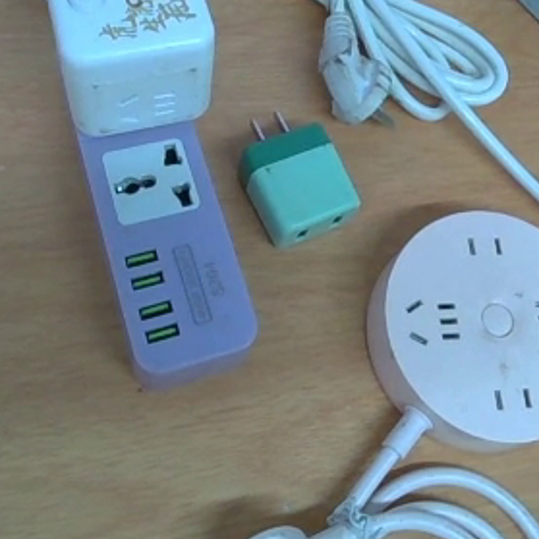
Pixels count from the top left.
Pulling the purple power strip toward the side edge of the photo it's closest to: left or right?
left
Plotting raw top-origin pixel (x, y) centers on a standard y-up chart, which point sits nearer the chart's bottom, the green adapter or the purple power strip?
the green adapter
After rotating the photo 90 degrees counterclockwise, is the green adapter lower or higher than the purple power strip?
higher
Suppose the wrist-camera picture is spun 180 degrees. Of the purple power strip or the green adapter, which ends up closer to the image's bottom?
the green adapter
